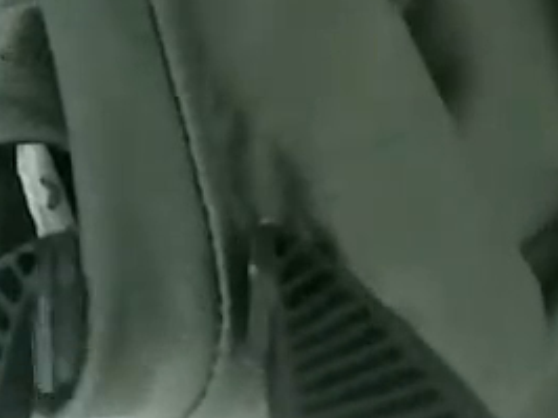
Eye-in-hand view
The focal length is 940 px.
Q: Compute the depth of the spot at pixel (129,293) in camera coordinates. (Unit: cm)
A: roughly 13.4 cm
Q: Kindly provide the distance between the spot at pixel (36,263) and the spot at pixel (527,152). (Unit: cm)
A: roughly 11.3 cm
Q: Looking at this photo, what's the depth of the spot at pixel (498,120) (cm)?
A: roughly 19.6 cm
Q: Which object lies further away from the lens, the spot at pixel (363,305) or the spot at pixel (527,152)?
A: the spot at pixel (527,152)
Q: The spot at pixel (363,305) from the spot at pixel (498,120), distance (cm)?
A: roughly 9.1 cm
Q: How far does the spot at pixel (538,1) lie from the point of view of this shot (cm)?
A: roughly 19.1 cm
Q: i need the depth for the spot at pixel (36,263)
(Unit: cm)
A: roughly 12.3 cm
